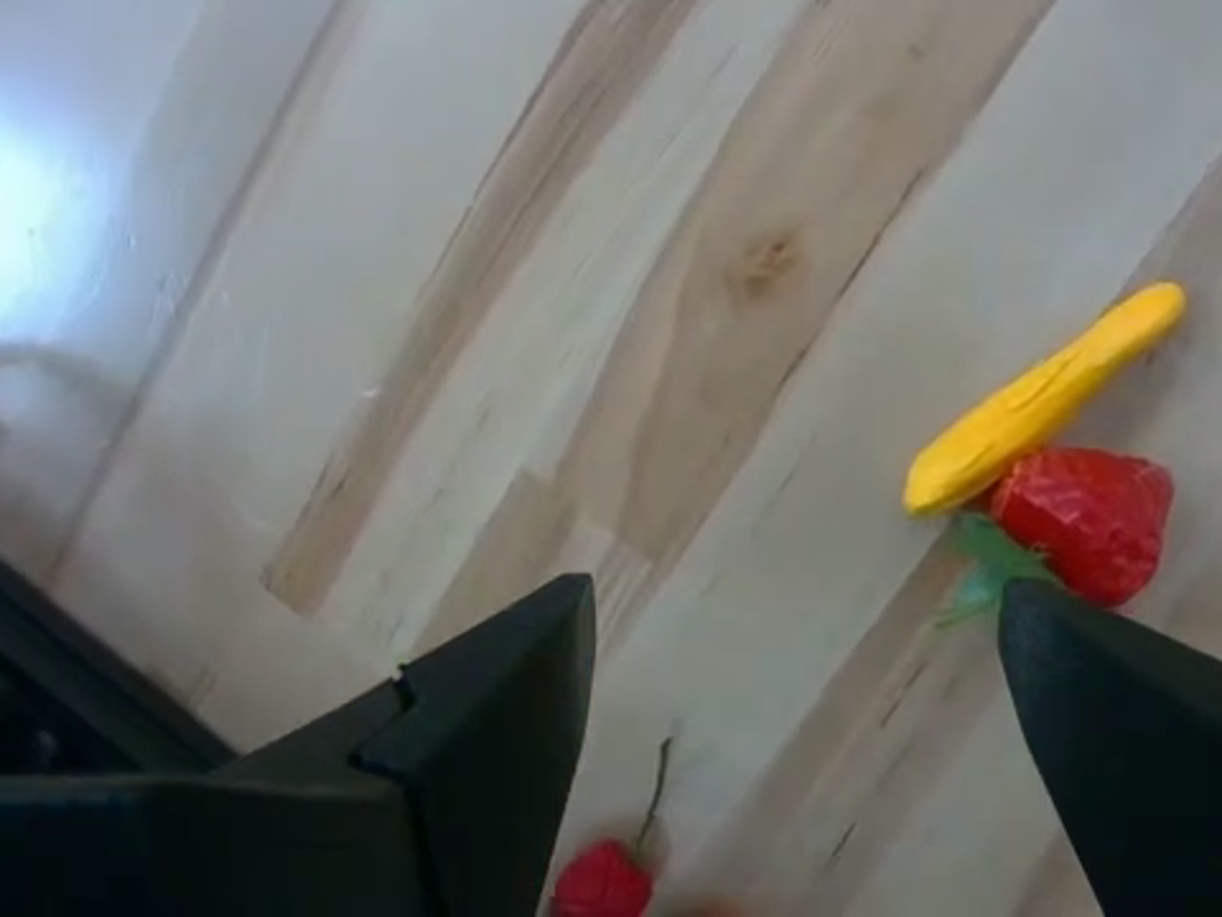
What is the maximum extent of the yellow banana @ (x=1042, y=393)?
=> 2.6 inches
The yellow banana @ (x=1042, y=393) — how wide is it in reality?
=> 0.5 inches
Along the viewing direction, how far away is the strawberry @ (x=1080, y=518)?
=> 5.9 inches
